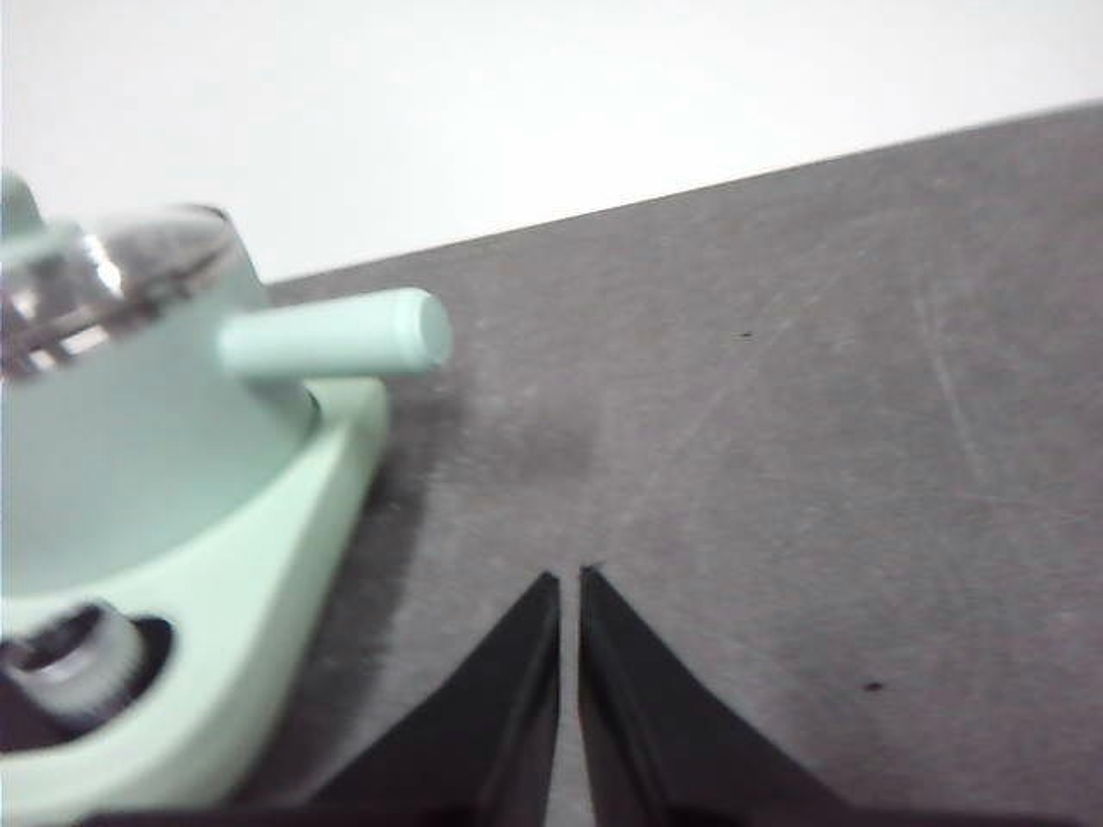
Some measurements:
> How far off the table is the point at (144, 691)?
2 inches.
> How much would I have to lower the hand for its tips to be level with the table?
5 inches.
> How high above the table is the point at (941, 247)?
0 inches.
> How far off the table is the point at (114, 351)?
5 inches.
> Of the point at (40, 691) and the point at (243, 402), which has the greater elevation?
The point at (243, 402).
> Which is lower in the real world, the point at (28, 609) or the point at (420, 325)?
The point at (28, 609).
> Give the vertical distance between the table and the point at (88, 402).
5 inches.
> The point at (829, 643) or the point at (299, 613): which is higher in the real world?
The point at (299, 613).
